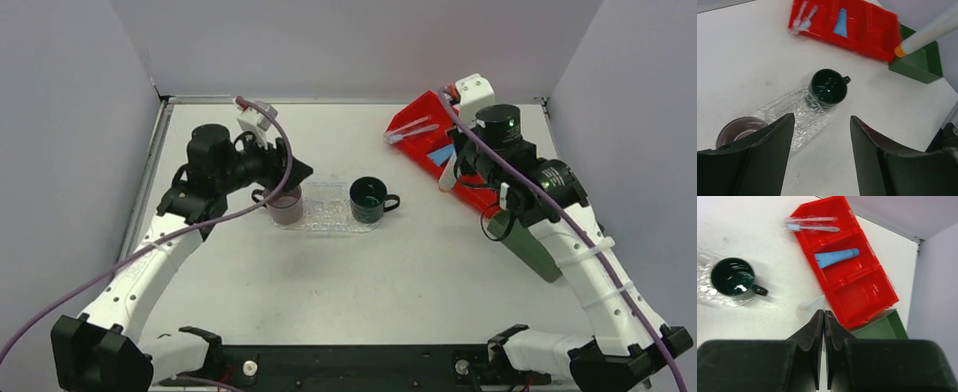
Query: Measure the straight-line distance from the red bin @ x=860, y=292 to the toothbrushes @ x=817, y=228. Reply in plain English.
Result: 9.4 inches or so.
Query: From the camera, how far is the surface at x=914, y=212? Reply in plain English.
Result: It's 20.9 inches away.
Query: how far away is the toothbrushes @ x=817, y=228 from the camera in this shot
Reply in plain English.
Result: Maybe 19.0 inches.
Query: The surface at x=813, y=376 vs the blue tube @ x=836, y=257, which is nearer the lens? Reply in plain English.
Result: The surface at x=813, y=376 is the nearer one.
